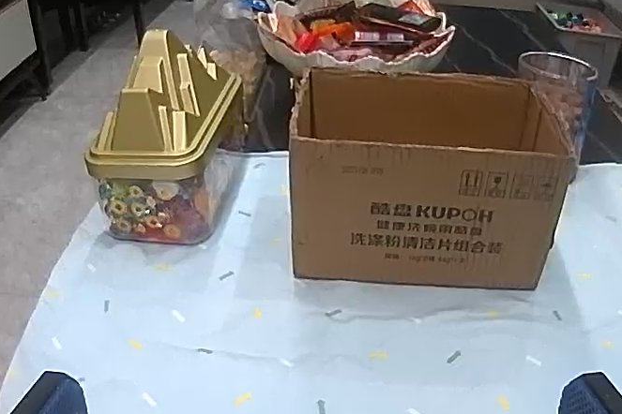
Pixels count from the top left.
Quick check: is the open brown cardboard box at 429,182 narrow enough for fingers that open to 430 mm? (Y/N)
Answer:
Y
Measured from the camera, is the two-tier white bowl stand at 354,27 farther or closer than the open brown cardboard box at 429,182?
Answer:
farther
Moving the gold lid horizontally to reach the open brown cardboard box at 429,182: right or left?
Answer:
right
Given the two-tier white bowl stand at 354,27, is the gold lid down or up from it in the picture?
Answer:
down
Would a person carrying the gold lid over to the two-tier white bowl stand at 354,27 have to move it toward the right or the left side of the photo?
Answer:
right
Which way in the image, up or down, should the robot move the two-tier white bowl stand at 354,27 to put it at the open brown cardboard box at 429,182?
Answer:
down
